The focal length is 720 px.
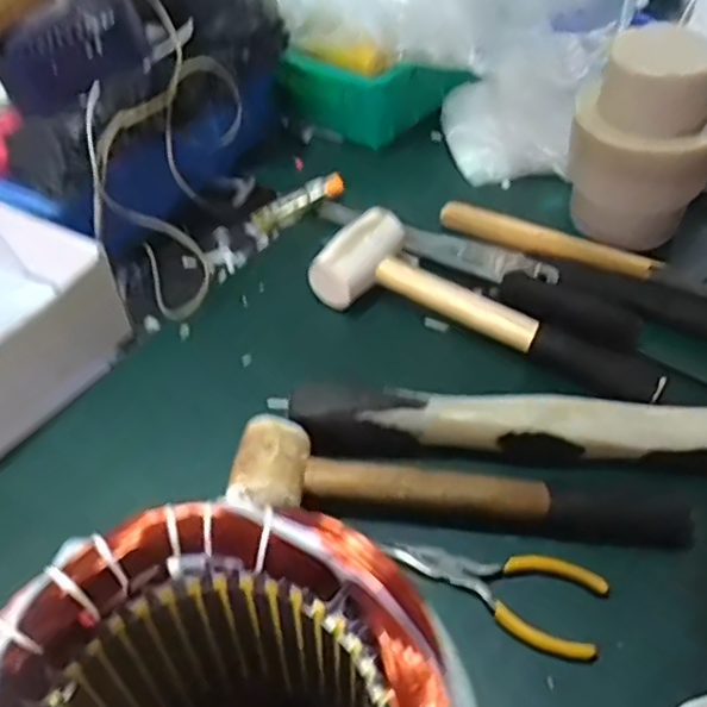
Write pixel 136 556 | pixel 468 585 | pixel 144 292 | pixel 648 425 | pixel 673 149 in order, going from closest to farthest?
1. pixel 136 556
2. pixel 468 585
3. pixel 648 425
4. pixel 673 149
5. pixel 144 292

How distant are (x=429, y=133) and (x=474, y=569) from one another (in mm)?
486

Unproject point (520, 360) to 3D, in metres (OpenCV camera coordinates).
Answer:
(0.118, 0.005, 0.507)

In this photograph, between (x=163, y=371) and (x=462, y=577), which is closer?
(x=462, y=577)

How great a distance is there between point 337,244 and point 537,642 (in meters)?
0.302

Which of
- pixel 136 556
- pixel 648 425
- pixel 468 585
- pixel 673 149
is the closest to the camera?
pixel 136 556

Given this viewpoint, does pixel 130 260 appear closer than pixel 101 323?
No

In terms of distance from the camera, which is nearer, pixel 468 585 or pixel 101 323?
pixel 468 585

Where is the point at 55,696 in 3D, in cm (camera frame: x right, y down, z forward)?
(-9.2, 10.5, 22.1)

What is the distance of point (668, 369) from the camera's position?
1.643ft

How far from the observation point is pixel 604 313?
20.45 inches

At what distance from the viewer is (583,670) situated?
0.364m

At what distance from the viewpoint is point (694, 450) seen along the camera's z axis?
42.7 centimetres

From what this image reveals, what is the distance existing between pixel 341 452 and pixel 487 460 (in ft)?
0.304

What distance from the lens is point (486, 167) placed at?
67.6cm

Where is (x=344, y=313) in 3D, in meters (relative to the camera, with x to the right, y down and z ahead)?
(-0.007, -0.031, 0.556)

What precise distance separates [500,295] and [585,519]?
0.633ft

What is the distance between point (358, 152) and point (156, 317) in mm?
284

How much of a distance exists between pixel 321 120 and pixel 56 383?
1.254 ft

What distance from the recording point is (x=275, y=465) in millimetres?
404

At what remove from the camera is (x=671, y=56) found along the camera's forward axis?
494 mm

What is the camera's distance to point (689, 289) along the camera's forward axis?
52.7 cm

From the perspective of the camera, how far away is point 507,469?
45.5cm
